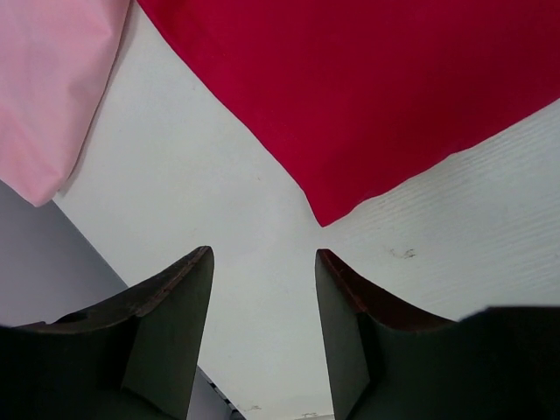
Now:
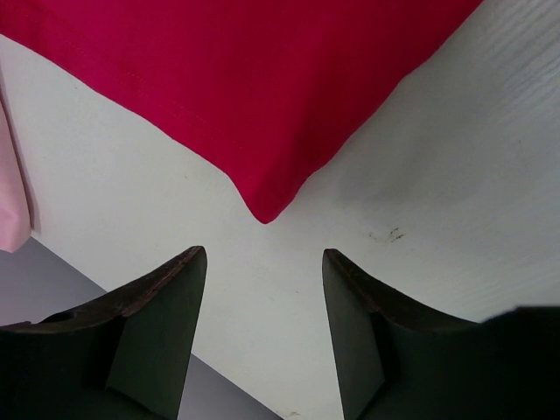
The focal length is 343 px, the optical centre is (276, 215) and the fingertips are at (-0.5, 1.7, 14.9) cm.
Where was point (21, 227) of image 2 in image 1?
[58, 185]
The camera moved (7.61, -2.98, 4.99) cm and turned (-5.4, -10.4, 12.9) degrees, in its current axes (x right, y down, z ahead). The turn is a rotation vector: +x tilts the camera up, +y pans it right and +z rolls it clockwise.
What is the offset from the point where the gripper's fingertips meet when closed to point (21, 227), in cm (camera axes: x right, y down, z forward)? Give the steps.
Same point in image 1: (58, 185)
Lens distortion: small
Without the rotation = (58, 185) rotated by (5.4, 10.4, -12.9) degrees = (131, 195)
Shift in x = 131 - 21 = 110 px
Pixels from centre = 131 - 276 = -145 px
Depth = (focal length * move right - pixels from centre * move ahead) / shift = (343 * 7.61 - (-145) * 4.99) / 110 = (2610.23 - (-723.55)) / 110 = 3333.78 / 110 = 30.3 cm
Right of the camera ≈ -22.9 cm
Down from the camera ≈ 1.0 cm
From the fingertips = (right, down, depth) - fingertips = (-22.9, 1.0, 30.3) - (-0.5, 1.7, 14.9) = (-22.4, -0.7, 15.4) cm
If I closed now, would that point be between the fingertips? no
